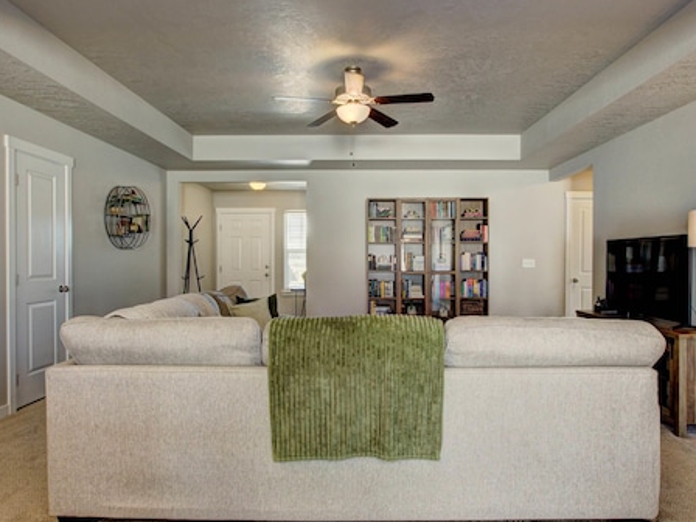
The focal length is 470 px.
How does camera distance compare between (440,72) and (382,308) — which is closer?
(440,72)

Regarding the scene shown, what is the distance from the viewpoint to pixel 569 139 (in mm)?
4395

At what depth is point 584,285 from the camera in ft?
20.0

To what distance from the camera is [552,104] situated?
168 inches

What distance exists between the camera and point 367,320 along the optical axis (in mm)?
1865

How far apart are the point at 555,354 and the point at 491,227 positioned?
4.46 meters

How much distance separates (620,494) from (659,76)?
2446mm

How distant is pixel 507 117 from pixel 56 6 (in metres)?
3.78

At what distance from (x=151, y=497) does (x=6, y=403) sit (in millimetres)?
2246

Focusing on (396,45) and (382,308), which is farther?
(382,308)

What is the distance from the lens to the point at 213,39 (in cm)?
303

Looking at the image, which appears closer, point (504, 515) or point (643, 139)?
point (504, 515)

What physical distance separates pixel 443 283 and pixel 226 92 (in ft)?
11.9

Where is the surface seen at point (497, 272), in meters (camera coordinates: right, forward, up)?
(1.95, 6.10, -0.15)

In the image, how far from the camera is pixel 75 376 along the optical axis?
183 cm

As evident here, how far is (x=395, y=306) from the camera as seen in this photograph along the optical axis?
6.13 meters

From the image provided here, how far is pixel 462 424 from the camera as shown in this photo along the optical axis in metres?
1.80

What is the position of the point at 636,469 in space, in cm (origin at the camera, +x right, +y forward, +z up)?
(111, 180, -81)

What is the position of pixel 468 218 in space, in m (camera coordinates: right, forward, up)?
(1.57, 6.13, 0.56)

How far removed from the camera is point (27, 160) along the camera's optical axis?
3.55 meters

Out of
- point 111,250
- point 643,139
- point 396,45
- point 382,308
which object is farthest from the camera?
point 382,308

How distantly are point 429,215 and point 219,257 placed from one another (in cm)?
391

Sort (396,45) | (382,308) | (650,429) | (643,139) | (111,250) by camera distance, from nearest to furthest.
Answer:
(650,429), (396,45), (643,139), (111,250), (382,308)
